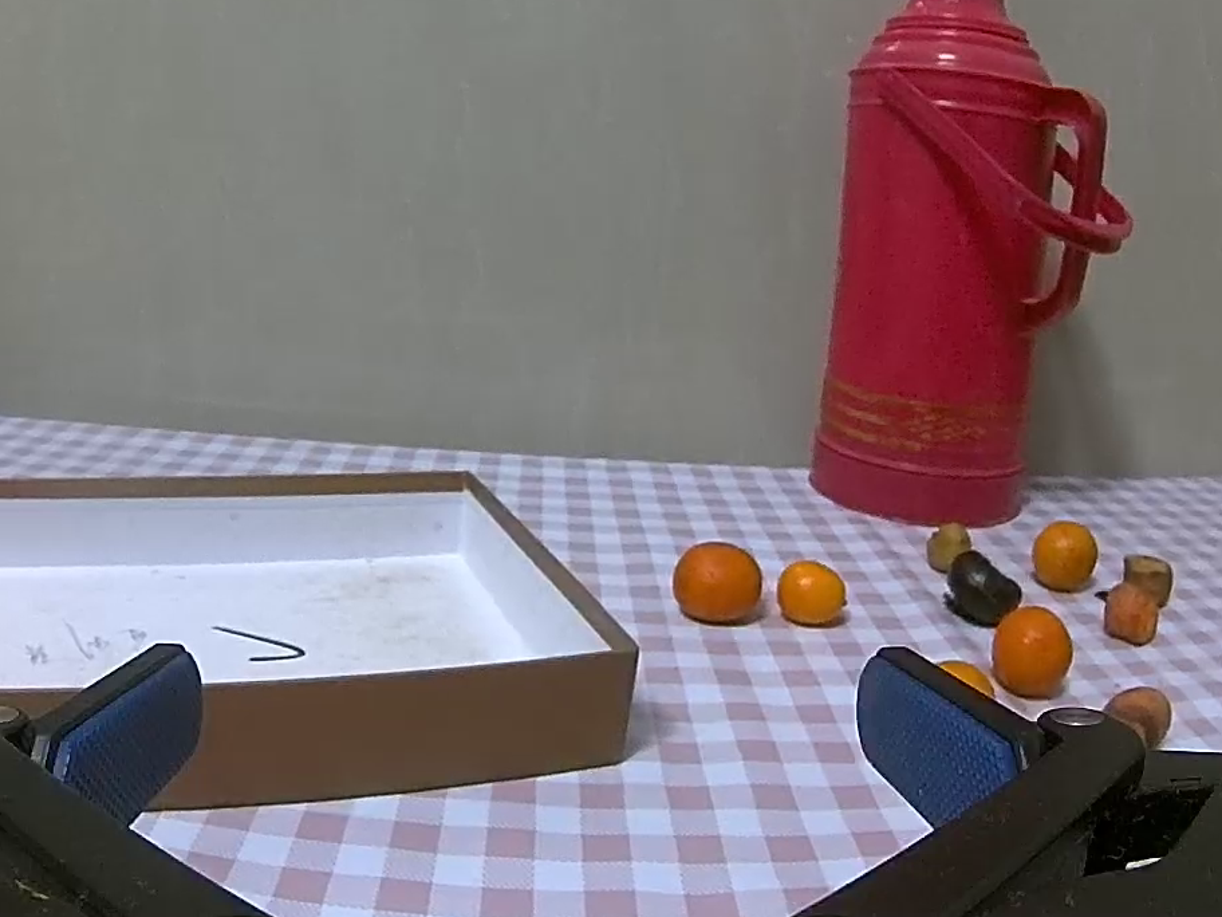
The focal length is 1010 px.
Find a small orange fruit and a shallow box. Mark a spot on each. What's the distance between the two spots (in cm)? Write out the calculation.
Small orange fruit: pixel (716, 578), depth ≈ 45.4 cm
Shallow box: pixel (381, 633), depth ≈ 42.6 cm
Gap in the image plane ≈ 15.1 cm
Depth gap = 45.4 − 42.6 = 2.8 cm
Distance = √(gap in the image plane² + depth gap²) = √(15.1² + 2.8²) = 15.4 cm
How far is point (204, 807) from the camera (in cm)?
29.2
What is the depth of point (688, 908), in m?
0.264
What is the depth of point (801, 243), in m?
0.728
